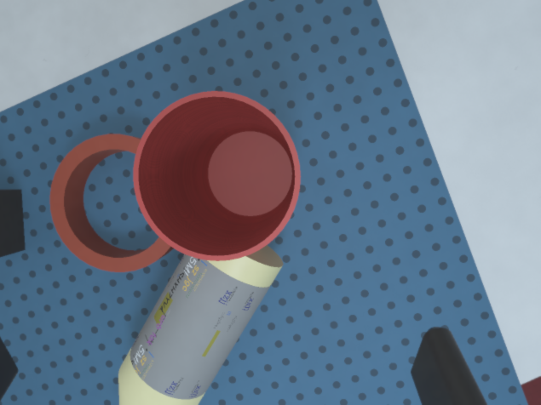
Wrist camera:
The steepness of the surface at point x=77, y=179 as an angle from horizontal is 90 degrees.
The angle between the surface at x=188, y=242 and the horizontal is 90 degrees.
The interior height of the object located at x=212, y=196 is 11 centimeters.
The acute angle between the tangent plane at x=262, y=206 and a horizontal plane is 0 degrees.
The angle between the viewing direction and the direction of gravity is 7 degrees.
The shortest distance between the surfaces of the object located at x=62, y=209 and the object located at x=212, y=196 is 1 centimeter.
